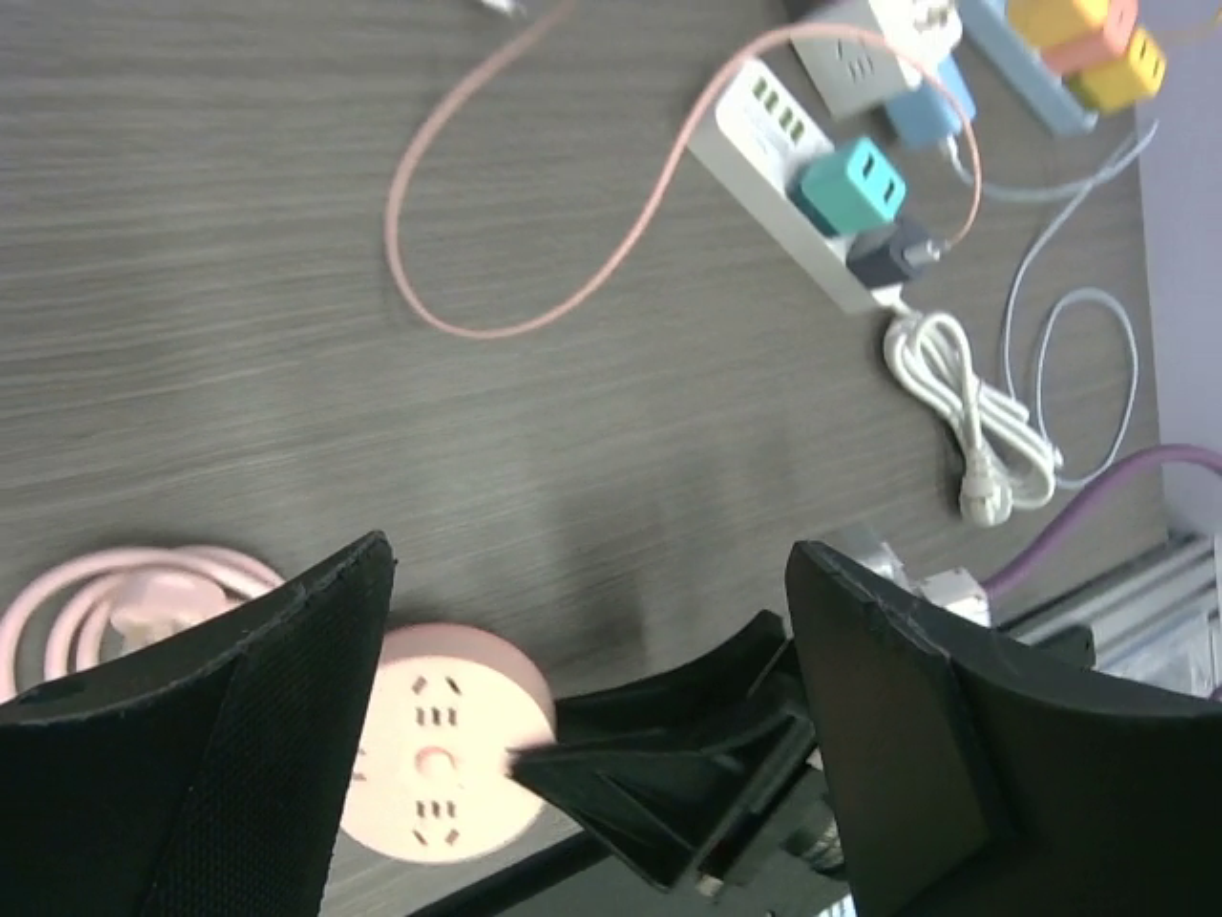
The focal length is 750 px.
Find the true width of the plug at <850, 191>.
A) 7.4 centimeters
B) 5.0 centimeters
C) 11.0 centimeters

B

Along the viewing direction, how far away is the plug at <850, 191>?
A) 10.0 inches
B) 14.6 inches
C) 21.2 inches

B

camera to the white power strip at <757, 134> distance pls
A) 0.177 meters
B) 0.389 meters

B

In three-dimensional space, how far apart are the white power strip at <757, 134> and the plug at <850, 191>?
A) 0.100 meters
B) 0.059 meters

B

